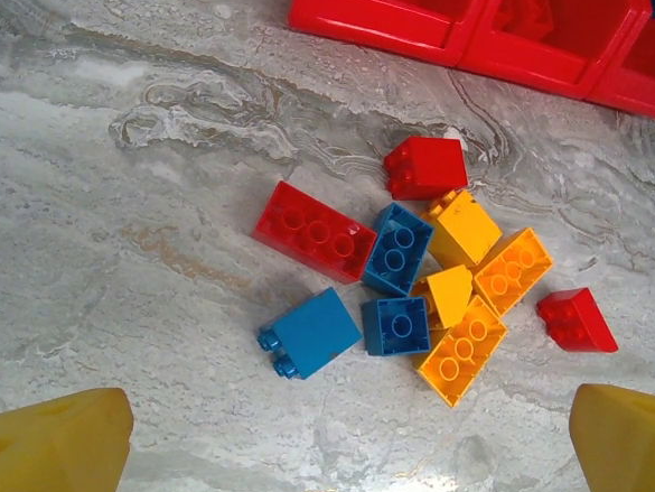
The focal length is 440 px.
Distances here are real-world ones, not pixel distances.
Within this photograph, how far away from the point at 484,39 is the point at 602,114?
0.174 metres

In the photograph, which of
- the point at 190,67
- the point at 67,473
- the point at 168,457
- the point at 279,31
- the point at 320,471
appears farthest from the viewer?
the point at 279,31

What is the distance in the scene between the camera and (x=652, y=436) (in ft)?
0.222

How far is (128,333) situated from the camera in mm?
223

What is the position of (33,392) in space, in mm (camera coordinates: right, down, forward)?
(-136, 68, 205)

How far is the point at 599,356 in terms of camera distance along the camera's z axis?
32.5 cm

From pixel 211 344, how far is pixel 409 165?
0.510 feet

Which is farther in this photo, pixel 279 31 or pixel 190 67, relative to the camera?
pixel 279 31

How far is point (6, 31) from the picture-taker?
23.4 centimetres

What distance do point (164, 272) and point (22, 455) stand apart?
0.174 metres

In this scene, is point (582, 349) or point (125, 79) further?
point (582, 349)

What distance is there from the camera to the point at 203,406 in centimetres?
22.7

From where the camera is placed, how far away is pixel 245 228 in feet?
0.836

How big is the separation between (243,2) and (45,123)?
0.469 ft

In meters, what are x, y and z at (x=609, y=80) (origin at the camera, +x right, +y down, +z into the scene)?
(0.219, -0.129, 0.330)

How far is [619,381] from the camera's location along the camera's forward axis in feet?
1.071

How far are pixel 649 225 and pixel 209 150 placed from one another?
376 millimetres

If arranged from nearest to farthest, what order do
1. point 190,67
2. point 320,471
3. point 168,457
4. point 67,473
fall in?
point 67,473 < point 168,457 < point 320,471 < point 190,67

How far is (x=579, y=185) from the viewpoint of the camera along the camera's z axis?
0.356m

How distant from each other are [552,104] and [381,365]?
10.64 inches

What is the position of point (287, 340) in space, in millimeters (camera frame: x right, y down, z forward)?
(-20, 46, 217)

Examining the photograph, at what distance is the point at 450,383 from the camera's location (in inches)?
10.21

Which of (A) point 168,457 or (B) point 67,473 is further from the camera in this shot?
(A) point 168,457
